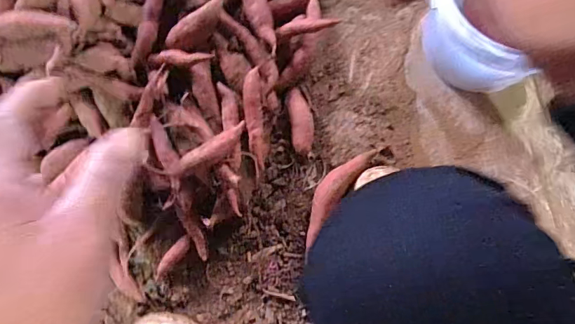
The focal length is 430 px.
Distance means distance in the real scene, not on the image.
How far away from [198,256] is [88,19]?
15.05 inches

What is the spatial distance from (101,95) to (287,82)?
0.927 ft

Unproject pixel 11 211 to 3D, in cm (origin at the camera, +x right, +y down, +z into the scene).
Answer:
(-12.0, 2.2, 18.6)

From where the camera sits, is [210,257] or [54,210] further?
[210,257]

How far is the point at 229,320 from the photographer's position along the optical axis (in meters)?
0.660

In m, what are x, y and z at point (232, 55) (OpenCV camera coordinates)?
(-0.085, -0.164, 0.657)

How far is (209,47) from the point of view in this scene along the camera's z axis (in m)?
0.652

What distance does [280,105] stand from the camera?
676mm

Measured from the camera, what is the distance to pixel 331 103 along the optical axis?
2.268 ft

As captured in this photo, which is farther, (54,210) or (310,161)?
(310,161)

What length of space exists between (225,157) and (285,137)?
108mm

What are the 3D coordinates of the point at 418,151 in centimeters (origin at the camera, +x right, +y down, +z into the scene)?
(20.4, -1.7, 66.6)

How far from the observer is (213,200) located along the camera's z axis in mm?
643

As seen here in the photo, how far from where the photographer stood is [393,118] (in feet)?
2.222

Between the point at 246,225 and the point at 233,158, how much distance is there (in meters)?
0.108

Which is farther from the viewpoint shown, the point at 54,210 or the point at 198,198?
the point at 198,198

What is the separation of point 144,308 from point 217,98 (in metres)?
0.357

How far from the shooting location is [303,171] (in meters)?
0.677

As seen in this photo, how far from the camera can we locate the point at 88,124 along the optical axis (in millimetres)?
660

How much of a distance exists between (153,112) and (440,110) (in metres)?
0.441

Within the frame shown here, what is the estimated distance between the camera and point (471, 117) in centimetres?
66.8
